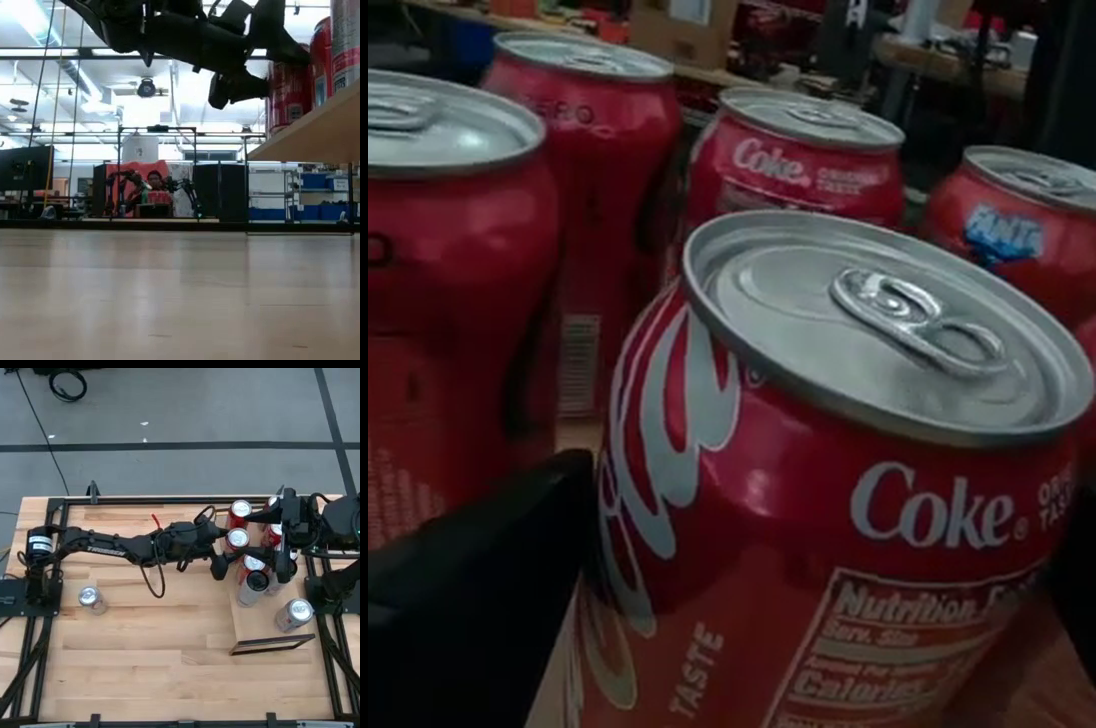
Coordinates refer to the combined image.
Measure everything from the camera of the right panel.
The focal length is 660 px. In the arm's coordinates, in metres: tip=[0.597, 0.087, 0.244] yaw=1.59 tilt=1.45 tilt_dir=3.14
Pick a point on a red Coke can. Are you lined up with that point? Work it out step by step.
Red Coke can: pixel (850, 486)
Spot straight below the gripper: (812, 484)
Offset right in the picture ~ -0.004 m
Offset up in the picture ~ -0.032 m
Picture right, in the arm's axes = (cos(yaw), sin(yaw)) = (cos(1.59), sin(1.59)) = (-0.019, 1.000)
Picture up, in the arm's axes = (-sin(yaw), cos(yaw)) = (-1.000, -0.019)
Move = offset right * picture right + offset up * picture up = -0.004 * (-0.019, 1.000) + (-0.032) * (-1.000, -0.019) = (0.032, -0.003) m
Goal = tip + move = (0.597, 0.087) + (0.032, -0.003) = (0.629, 0.084) m
Length of the move = sqrt(0.032**2 + (-0.003)**2) = 0.032 m
Lined up (within 0.02 m)? 0.032 >= 0.02, so no
